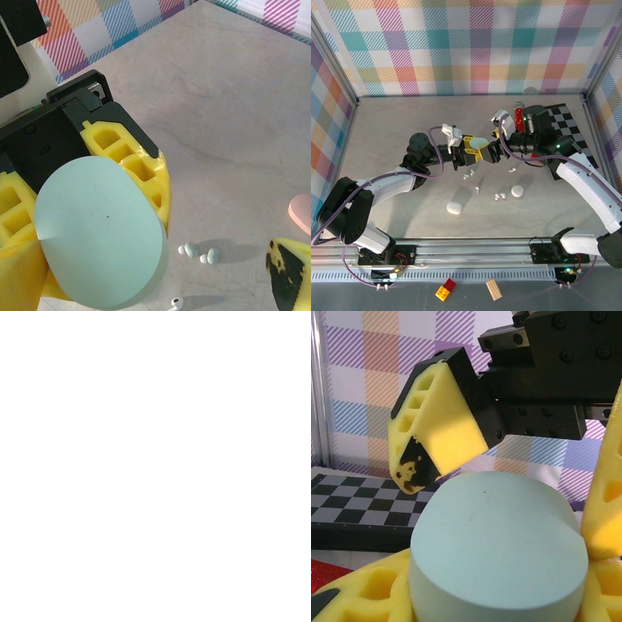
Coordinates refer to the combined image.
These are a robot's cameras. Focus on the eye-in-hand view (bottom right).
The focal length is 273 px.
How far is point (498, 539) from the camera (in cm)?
6.2
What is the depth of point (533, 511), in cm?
7.4
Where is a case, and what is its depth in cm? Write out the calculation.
Position in the image: (498, 545)
Edges: (411, 546), (584, 546)
Size in the image = 584 - 411 = 173 px
Physical size ≈ 4.1 cm
Depth = focal length · physical size / size in the image = 273 · 4.1 / 173 = 6.5 cm
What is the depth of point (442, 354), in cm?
14.4
